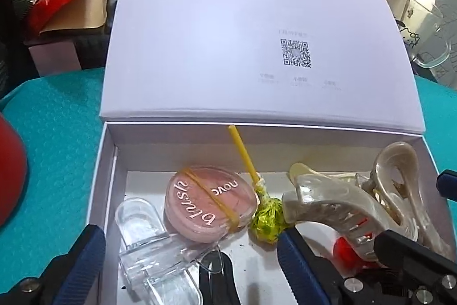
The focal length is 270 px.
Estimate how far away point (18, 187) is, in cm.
16.9
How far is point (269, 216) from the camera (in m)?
0.148
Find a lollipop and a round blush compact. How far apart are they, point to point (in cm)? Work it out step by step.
Lollipop: pixel (267, 223), depth ≈ 14.6 cm
Round blush compact: pixel (208, 203), depth ≈ 15.5 cm
Difference across the image ≈ 3.5 cm
Depth difference = 15.5 - 14.6 = 0.9 cm
Distance = sqrt(difference across the image^2 + depth difference^2) = sqrt(3.5^2 + 0.9^2) = 3.6 cm
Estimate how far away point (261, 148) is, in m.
0.162
